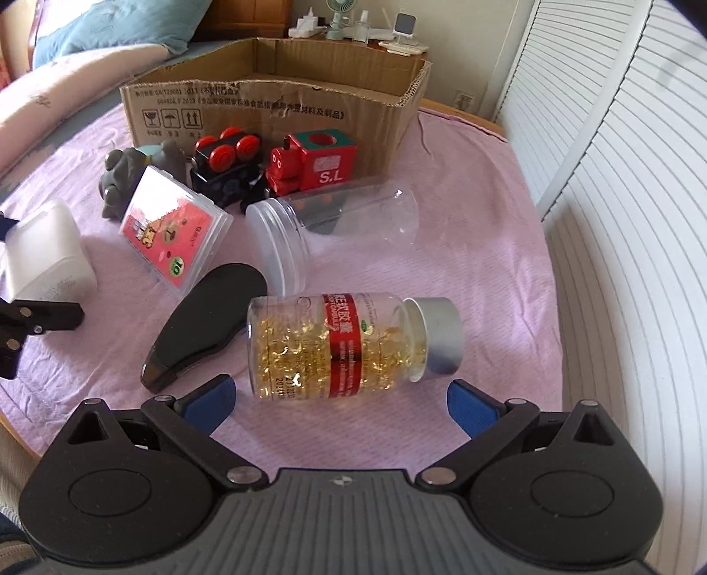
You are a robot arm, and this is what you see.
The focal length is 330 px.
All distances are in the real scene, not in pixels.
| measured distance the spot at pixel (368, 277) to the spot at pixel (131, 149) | 19.7 cm |
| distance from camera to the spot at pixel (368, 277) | 20.0 cm |
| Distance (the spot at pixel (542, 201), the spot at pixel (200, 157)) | 64.4 cm |
